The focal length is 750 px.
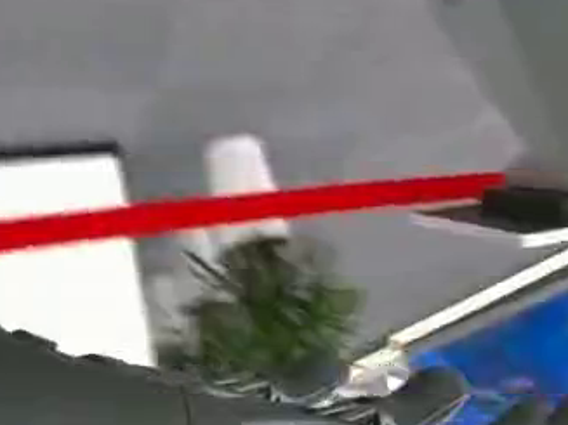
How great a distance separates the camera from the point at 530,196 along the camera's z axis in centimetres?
105.6

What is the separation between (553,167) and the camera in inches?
41.46

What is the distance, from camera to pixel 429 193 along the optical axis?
1.141 metres

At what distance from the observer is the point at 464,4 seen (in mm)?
1213

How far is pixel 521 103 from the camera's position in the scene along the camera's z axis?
3.623ft

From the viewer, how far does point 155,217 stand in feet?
3.410

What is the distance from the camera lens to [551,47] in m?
1.128
